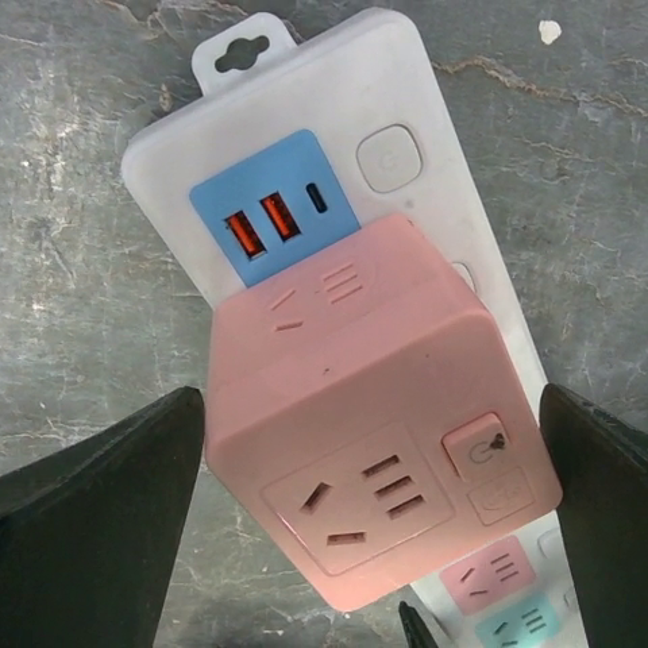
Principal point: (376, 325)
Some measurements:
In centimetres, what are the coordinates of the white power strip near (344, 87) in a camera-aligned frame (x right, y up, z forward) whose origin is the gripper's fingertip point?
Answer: -0.6, 7.6, -1.0
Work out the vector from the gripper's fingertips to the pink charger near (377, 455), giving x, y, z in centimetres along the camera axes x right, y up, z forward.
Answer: 0.2, -0.7, -3.5
